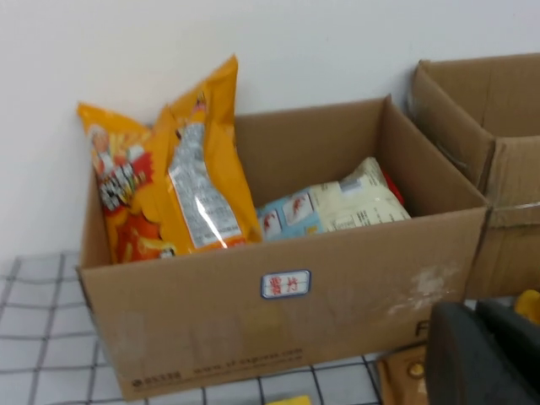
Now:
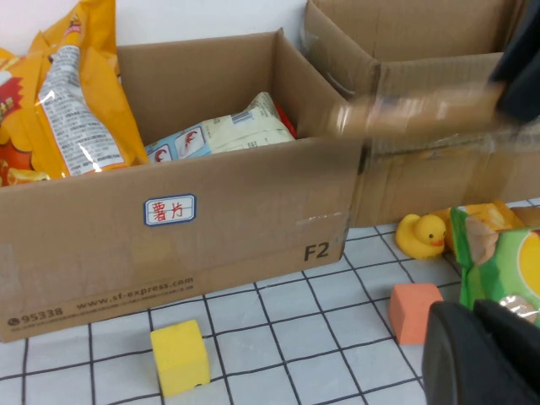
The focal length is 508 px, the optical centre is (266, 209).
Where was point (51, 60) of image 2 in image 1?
[179, 136]
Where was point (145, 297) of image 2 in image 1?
[256, 365]
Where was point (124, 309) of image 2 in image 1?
[234, 375]
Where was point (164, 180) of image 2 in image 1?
[282, 257]
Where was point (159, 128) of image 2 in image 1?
[265, 191]
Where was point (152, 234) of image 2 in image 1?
[267, 307]
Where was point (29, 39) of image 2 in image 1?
[155, 112]
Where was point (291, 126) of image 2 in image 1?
[399, 194]
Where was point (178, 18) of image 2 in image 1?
[290, 89]
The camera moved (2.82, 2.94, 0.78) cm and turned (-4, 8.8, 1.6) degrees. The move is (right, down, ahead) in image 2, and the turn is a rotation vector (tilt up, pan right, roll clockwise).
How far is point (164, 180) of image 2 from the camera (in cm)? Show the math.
Same point in image 1: (282, 257)
Lens distortion: small
Without the rotation = (282, 257) rotated by (4, -8.8, -1.6) degrees = (205, 222)
Disparity in y = 222 - 180 = 42 px
Pixels from centre = 222 - 209 = 13 px
Depth = (focal length × move down - pixels from centre × move ahead) / disparity = (508 × 2.94 - 13 × 0.78) / 42 = (1493.52 - 10.14) / 42 = 1483.38 / 42 = 35.3 cm
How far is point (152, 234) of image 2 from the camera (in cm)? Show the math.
Same point in image 1: (267, 307)
Lens distortion: small
Without the rotation = (267, 307) rotated by (4, -8.8, -1.6) degrees = (191, 272)
Disparity in x = 191 - 152 = 39 px
Pixels from centre = 191 - 266 = -75 px
Depth = (focal length × move right - pixels from centre × move ahead) / disparity = (508 × 2.82 - (-75) × 0.78) / 39 = (1432.56 - (-58.5)) / 39 = 1491.06 / 39 = 38.2 cm
